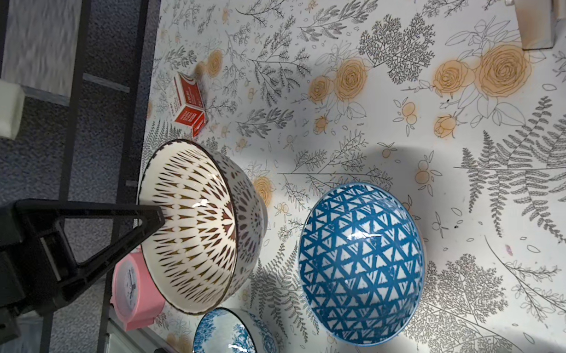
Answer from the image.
- please estimate depth for the spot at (526, 240)
Give it in inches.
= 7.5
- What distance separates the spot at (511, 24) from the camera? Give it in inches.
= 8.5
- Between the spot at (472, 19) and the spot at (308, 183), what's closest to the camera?
= spot at (472, 19)
- Determine whether the spot at (335, 133) is located at a distance greater than 20 inches from the camera.
= No.
- Between the spot at (59, 6) and the spot at (440, 138), which is further from where the shot was taken?
= spot at (59, 6)
- How far is the spot at (511, 24) from the spot at (59, 6)? Give it in inches.
= 26.1
